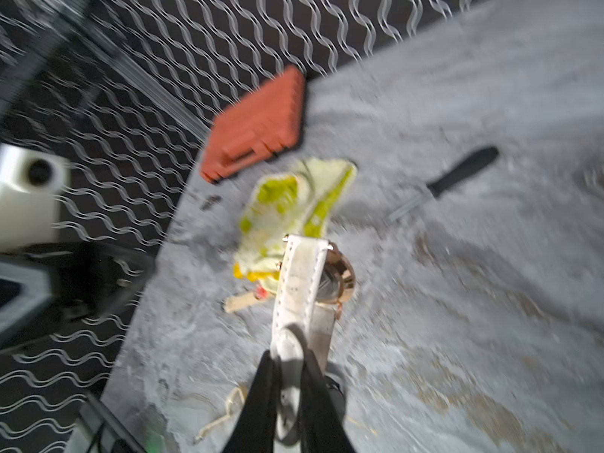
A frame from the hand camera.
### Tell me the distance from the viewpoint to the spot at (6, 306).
about 138 mm

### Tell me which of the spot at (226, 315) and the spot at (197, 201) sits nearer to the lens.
the spot at (226, 315)

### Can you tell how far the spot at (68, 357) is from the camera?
about 555 mm

